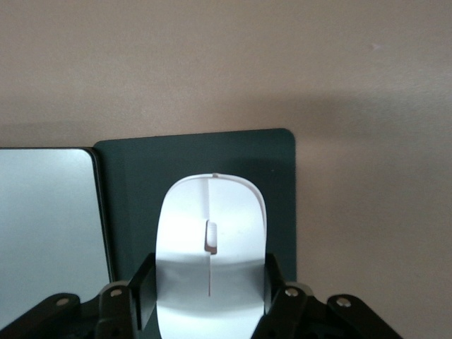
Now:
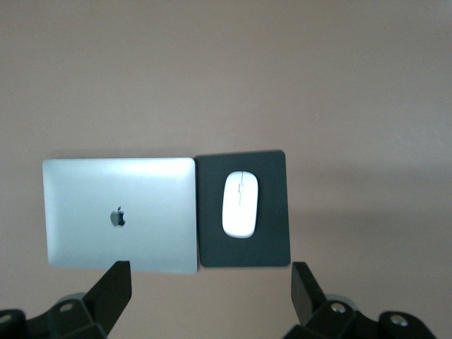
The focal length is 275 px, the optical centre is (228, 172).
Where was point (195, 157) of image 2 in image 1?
[98, 145]
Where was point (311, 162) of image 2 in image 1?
[352, 157]
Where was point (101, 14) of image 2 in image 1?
out of view
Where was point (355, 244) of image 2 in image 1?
[423, 312]
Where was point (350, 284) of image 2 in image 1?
out of view
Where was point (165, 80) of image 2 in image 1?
out of view
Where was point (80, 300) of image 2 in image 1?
on the gripper
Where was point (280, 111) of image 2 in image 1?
[289, 35]
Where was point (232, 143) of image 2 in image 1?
[177, 113]
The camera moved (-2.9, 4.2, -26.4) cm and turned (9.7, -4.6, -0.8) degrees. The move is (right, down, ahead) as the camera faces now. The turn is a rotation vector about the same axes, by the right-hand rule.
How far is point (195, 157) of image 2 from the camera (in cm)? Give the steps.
Same point in image 1: (98, 145)
Lens distortion: small
Corrected for the turn = (98, 145) rotated by (-9.7, 4.6, 0.8) degrees = (124, 190)
Shift in x = 124 - 195 = -71 px
Pixels from centre = 124 - 228 = -104 px
Depth = (focal length * move right - pixels from centre * move ahead) / shift = (275 * (-2.9) - (-104) * (-26.4)) / (-71) = (-797.5 - 2745.6) / (-71) = -3543.1 / (-71) = 49.9 cm
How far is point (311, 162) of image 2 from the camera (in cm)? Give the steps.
Same point in image 1: (352, 157)
Lens distortion: small
Corrected for the turn = (352, 157) rotated by (-9.7, 4.6, 0.8) degrees = (380, 206)
Shift in x = 380 - 311 = 69 px
Pixels from centre = 380 - 228 = 152 px
Depth = (focal length * move right - pixels from centre * move ahead) / shift = (275 * (-2.9) - 152 * (-26.4)) / 69 = (-797.5 - (-4012.8)) / 69 = 3215.3 / 69 = 46.6 cm
